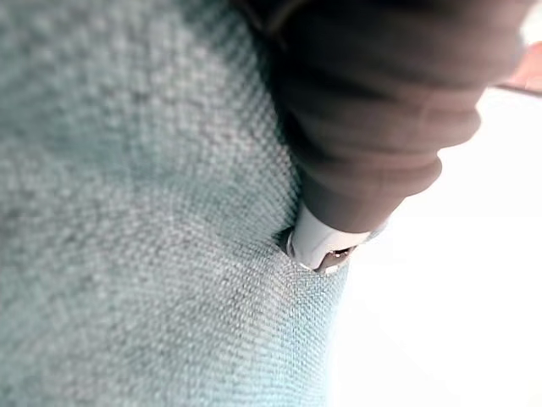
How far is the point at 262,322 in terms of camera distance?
11.5 cm

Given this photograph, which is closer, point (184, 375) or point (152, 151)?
point (152, 151)

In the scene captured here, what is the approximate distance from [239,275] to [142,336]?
0.037 meters

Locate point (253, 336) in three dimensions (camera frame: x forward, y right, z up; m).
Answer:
(0.113, -0.011, -0.056)

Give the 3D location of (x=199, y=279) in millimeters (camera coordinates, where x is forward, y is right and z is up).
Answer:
(88, -27, -24)

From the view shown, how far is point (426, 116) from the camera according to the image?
6.2 centimetres

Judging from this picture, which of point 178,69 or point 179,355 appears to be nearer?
point 178,69

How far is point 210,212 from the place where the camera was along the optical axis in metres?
0.086

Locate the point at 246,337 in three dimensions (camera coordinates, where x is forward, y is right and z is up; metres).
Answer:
(0.110, -0.013, -0.055)

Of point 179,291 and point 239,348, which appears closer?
point 179,291

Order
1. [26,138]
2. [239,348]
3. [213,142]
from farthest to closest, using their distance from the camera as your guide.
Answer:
1. [239,348]
2. [213,142]
3. [26,138]

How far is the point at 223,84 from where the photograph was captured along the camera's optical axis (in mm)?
70

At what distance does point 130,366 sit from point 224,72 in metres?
0.087

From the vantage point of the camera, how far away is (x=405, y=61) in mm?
56

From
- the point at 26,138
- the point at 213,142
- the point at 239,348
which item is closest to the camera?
the point at 26,138

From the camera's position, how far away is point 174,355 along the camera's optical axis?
0.084 metres

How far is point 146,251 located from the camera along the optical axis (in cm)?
7.5

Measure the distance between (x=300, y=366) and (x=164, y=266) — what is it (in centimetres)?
11.2

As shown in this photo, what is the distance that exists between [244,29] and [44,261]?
74 millimetres

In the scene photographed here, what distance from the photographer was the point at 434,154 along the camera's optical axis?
0.228 ft

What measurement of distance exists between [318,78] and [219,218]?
5.3cm

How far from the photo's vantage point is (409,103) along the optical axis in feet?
0.201

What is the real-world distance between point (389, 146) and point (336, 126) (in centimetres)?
1.5
